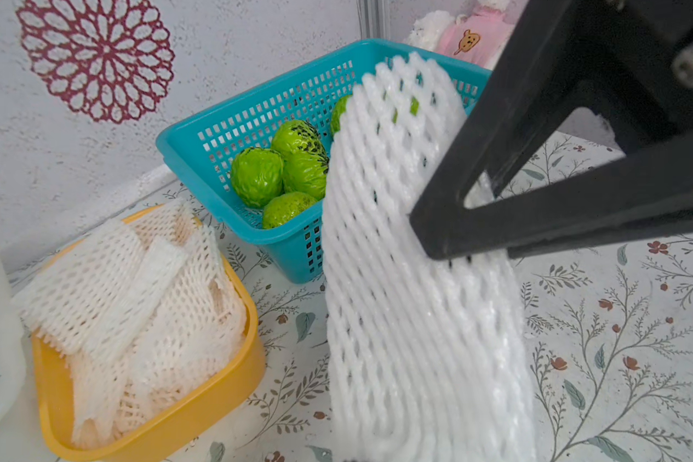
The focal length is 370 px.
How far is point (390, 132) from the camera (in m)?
0.113
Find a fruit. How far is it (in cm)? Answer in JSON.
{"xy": [258, 163], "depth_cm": 44.4}
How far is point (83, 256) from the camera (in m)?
0.297
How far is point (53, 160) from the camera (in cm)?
48.4
